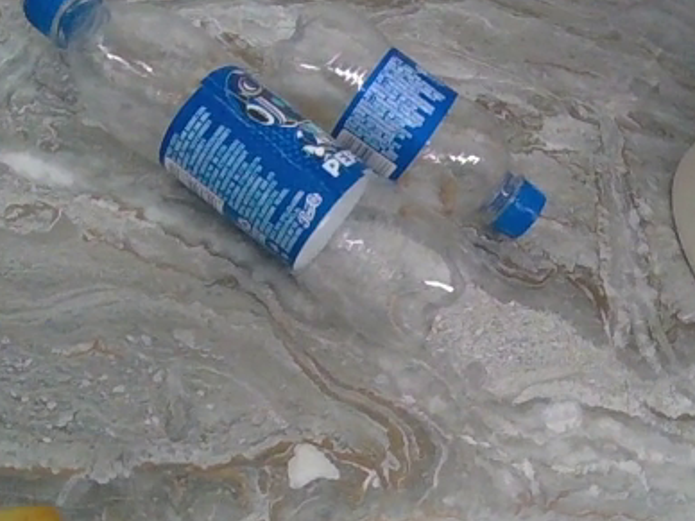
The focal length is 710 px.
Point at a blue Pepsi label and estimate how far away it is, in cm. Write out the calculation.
Position in the image: (398, 108)
Endpoints: (359, 91), (428, 140)
Size in the image = sqrt((428 - 359)**2 + (140 - 91)**2) = 85 px
Actual size ~ 4.1 cm
Distance from the camera = focal length * actual size / size in the image = 710 * 4.1 / 85 = 34.2 cm
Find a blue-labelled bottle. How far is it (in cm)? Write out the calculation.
Position in the image: (421, 135)
Endpoints: (294, 34), (532, 220)
Size in the image = sqrt((532 - 294)**2 + (220 - 34)**2) = 302 px
Actual size ~ 15.2 cm
Distance from the camera = focal length * actual size / size in the image = 710 * 15.2 / 302 = 35.7 cm
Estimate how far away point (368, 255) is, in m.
0.352
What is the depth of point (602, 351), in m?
0.382
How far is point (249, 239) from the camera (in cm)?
33.4
